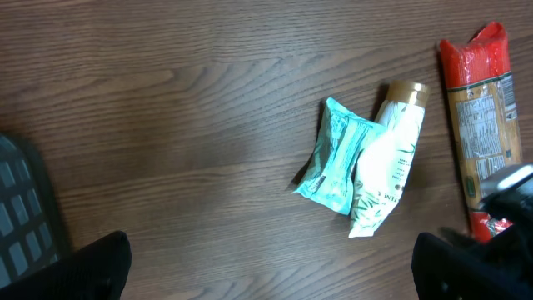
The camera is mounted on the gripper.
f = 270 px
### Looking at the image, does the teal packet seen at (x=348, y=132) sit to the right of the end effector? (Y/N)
Y

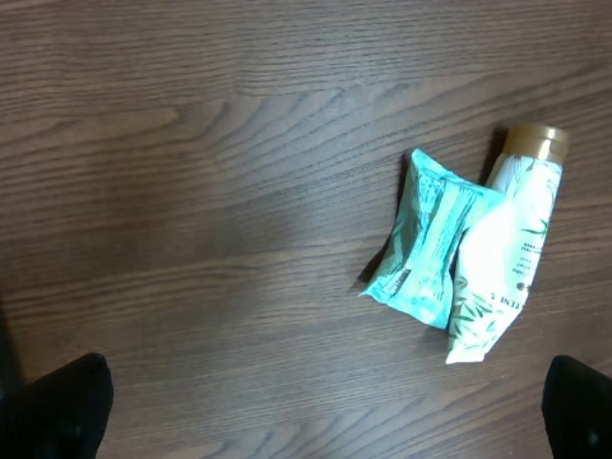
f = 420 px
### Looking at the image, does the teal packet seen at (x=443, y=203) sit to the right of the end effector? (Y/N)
Y

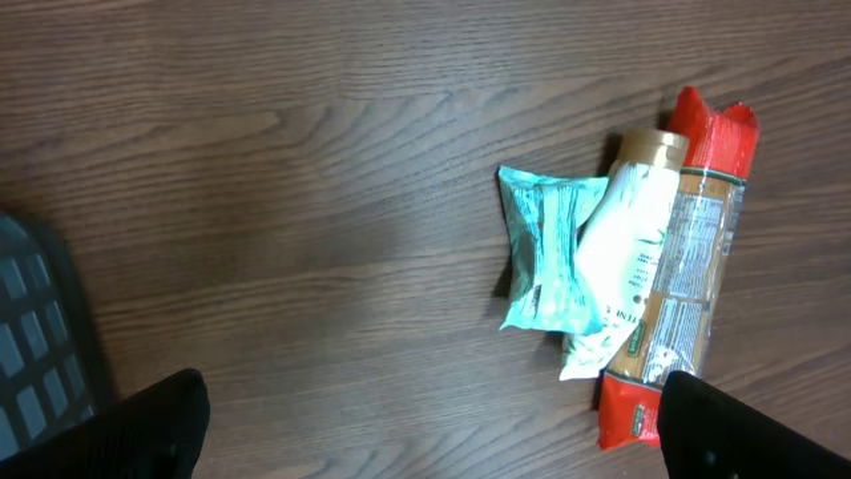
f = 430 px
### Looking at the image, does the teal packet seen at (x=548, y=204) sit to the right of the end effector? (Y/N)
Y

